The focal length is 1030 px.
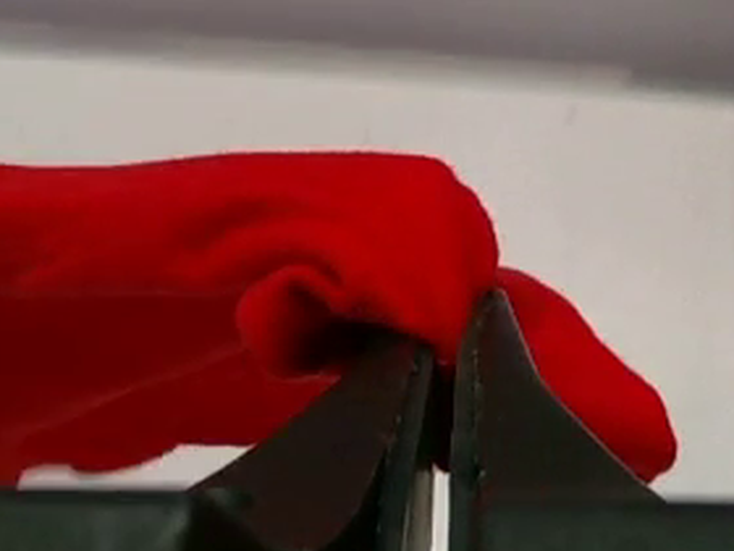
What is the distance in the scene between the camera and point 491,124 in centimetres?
65.4

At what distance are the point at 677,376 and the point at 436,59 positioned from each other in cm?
29.1

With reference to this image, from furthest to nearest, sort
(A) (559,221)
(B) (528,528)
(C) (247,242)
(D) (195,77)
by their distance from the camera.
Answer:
(D) (195,77)
(A) (559,221)
(C) (247,242)
(B) (528,528)

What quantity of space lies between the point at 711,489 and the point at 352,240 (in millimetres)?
418

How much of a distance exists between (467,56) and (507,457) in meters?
0.64

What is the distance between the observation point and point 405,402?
0.10 meters

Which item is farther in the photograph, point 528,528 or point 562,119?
point 562,119

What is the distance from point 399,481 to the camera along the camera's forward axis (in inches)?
3.31

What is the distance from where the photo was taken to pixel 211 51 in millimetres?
729

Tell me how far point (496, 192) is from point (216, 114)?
0.640 ft

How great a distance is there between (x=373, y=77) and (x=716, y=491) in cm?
35.2

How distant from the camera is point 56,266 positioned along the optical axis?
0.501 ft

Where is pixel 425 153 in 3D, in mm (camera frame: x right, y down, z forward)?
(38, -77, 645)

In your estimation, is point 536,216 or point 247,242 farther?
point 536,216

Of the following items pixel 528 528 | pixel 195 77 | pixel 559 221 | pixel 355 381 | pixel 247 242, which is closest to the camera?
pixel 528 528

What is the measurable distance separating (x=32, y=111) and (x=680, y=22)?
43.0cm

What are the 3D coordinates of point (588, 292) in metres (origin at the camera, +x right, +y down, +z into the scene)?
(0.125, 0.010, 0.571)

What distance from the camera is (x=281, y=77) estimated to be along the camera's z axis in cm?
69.8

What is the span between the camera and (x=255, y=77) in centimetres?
70.0

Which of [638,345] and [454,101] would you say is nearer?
[638,345]

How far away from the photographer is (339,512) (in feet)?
0.24

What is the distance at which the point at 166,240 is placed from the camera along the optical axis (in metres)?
0.14

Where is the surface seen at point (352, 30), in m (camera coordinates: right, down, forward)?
(-0.010, -0.170, 0.711)
